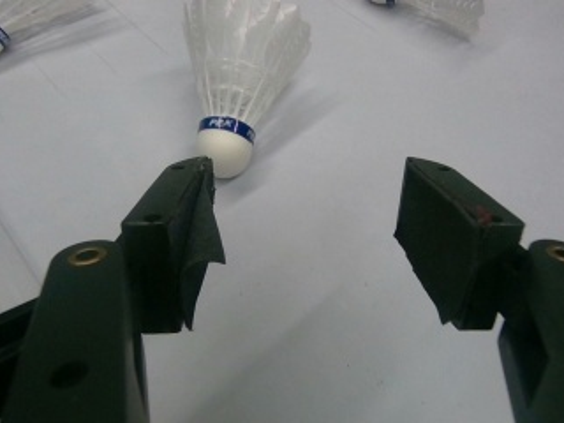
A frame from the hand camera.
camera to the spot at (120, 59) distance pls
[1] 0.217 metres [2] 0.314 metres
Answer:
1
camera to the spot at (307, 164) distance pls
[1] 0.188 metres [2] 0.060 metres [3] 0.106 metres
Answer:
1
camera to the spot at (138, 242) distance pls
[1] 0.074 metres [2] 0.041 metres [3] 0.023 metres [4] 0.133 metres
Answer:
1
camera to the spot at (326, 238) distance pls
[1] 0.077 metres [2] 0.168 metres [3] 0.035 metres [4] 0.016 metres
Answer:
2
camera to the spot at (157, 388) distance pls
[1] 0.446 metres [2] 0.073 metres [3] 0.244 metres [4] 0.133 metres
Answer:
4
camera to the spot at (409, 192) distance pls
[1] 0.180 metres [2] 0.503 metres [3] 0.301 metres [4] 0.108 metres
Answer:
4
